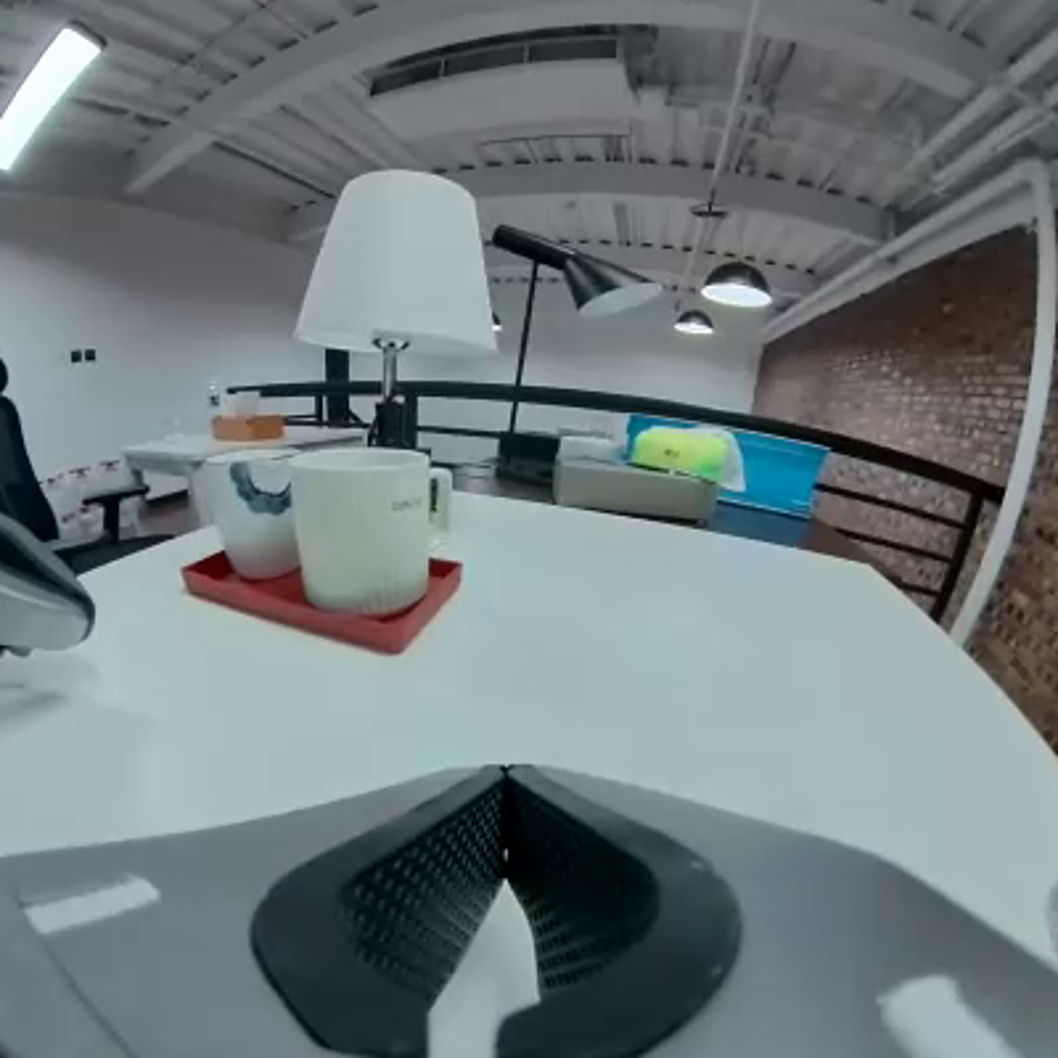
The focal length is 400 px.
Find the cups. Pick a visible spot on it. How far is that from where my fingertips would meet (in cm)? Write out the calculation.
Where the fingertips would meet: at (481, 757), depth ≈ 10.7 cm
Cups: at (366, 530), depth ≈ 22.0 cm
Ahead = object depth - fingertip depth = 22.0 - 10.7 = 11.3 cm
Right of the fingertips ≈ -7.3 cm
Down from the fingertips ≈ -7.5 cm
Distance = √(ahead² + right² + down²) = √(11.3² + (-7.3)² + (-7.5)²) = 15.4 cm
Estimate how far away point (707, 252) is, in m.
3.60
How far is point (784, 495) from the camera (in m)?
0.69
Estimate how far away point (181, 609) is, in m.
0.24
